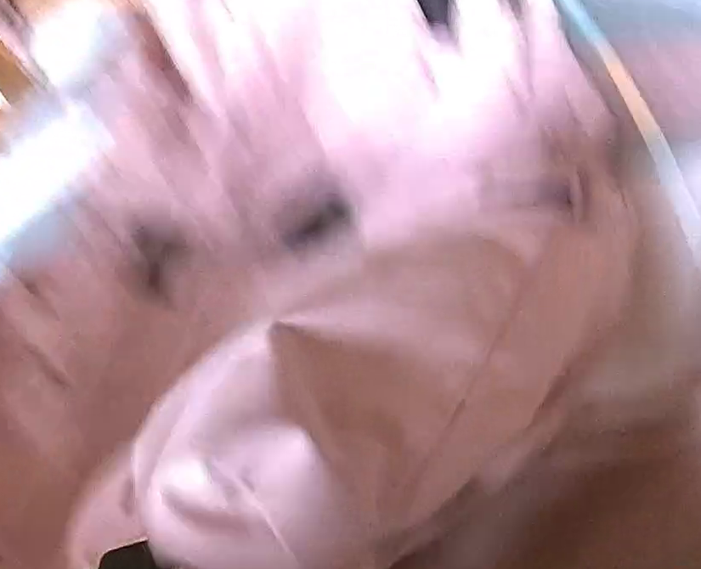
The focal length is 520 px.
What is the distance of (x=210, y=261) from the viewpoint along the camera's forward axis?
1.054 ft

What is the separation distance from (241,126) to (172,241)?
9.0cm

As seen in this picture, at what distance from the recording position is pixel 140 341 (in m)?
0.337

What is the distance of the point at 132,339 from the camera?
1.118ft

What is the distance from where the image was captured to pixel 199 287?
326 millimetres

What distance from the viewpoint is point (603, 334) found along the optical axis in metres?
0.215

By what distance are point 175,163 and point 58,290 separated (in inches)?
5.87

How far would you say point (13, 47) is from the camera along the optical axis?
0.926m

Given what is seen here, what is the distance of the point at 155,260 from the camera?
34.0 centimetres

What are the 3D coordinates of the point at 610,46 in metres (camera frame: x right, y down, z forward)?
(0.206, -0.183, 0.331)

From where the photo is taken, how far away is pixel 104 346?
1.130ft

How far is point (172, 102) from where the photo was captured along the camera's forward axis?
0.344 metres

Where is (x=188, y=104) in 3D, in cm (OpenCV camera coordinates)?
(-10.6, -12.9, 33.9)

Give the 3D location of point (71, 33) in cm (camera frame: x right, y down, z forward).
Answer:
(-58.8, -61.4, 98.7)
